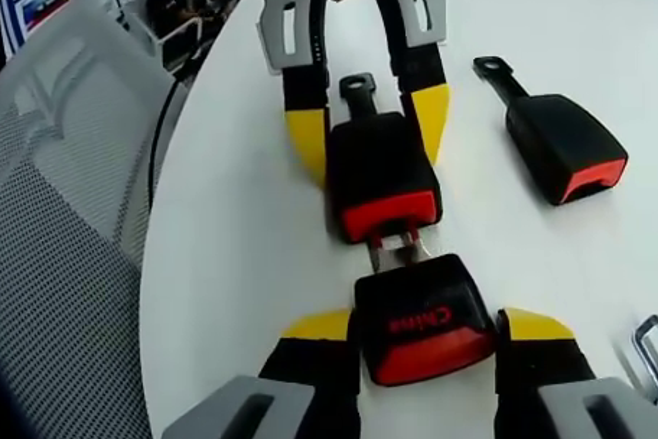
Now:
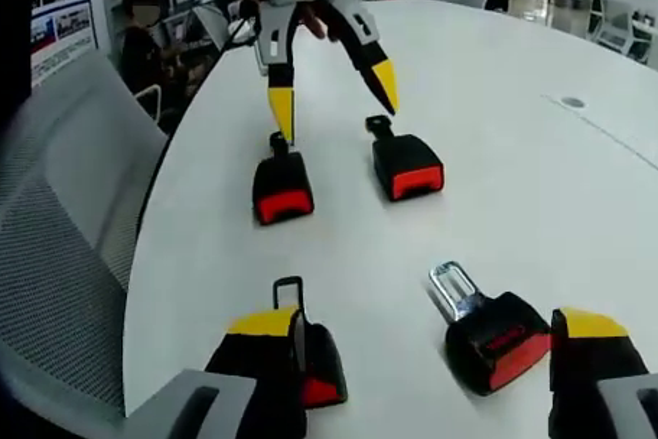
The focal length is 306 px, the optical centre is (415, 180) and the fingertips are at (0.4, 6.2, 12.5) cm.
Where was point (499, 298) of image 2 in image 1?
out of view
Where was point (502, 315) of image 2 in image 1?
out of view
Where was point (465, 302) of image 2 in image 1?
out of view
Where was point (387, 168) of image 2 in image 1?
[548, 152]
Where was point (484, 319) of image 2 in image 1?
out of view
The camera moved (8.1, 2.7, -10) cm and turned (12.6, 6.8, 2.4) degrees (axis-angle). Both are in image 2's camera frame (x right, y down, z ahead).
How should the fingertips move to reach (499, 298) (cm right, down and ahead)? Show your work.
Same point in image 1: out of view, so can't triangulate
Estimated depth ~ 16.7 cm
Right of the camera ~ 5.0 cm
Down from the camera ~ 7.0 cm
From the fingertips = (right, down, depth) - fingertips = (5.0, 7.0, 16.7) - (0.4, 6.2, 12.5) = (4.6, 0.8, 4.2) cm
Between the fingers? no
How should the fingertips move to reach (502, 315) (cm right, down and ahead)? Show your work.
Same point in image 1: out of view, so can't triangulate
Estimated depth ~ 15.4 cm
Right of the camera ~ 4.9 cm
Down from the camera ~ 7.6 cm
From the fingertips = (right, down, depth) - fingertips = (4.9, 7.6, 15.4) - (0.4, 6.2, 12.5) = (4.5, 1.4, 2.9) cm
Between the fingers? no
